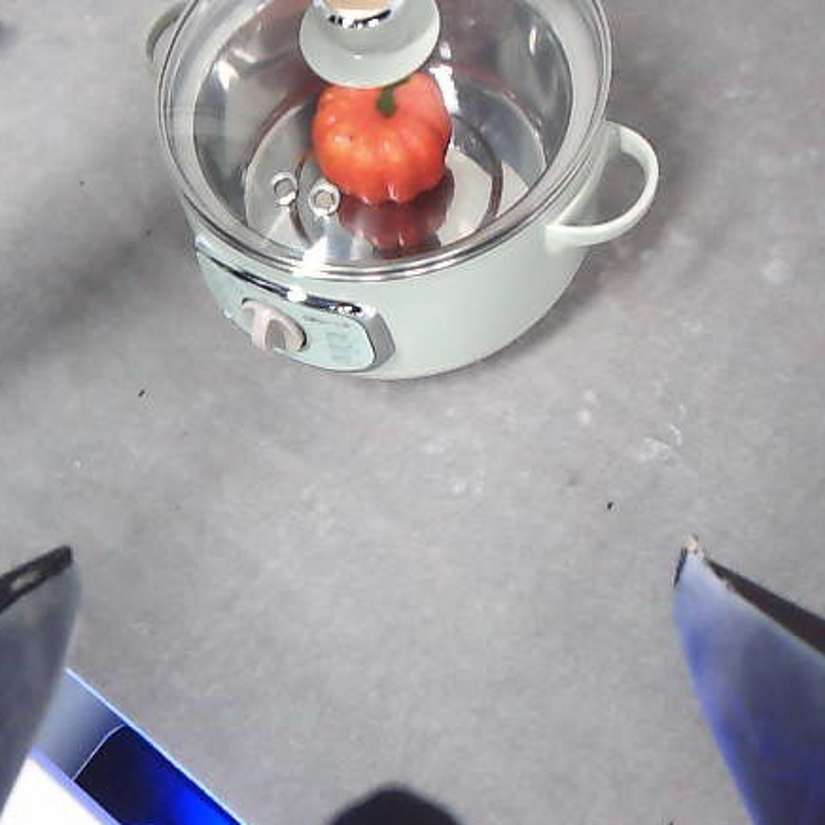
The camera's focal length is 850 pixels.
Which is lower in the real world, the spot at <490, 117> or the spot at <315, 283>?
the spot at <490, 117>
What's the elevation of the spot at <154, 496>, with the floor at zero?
around 0.0 centimetres
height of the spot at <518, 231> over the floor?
around 13.2 centimetres
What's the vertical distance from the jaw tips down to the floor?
around 35.4 centimetres
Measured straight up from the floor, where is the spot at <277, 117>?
around 6.1 centimetres
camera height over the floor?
around 48.7 centimetres
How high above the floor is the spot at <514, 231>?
around 13.3 centimetres
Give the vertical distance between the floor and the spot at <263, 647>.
around 0.0 centimetres
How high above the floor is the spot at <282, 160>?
around 4.6 centimetres
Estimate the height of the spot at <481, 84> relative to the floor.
around 5.9 centimetres
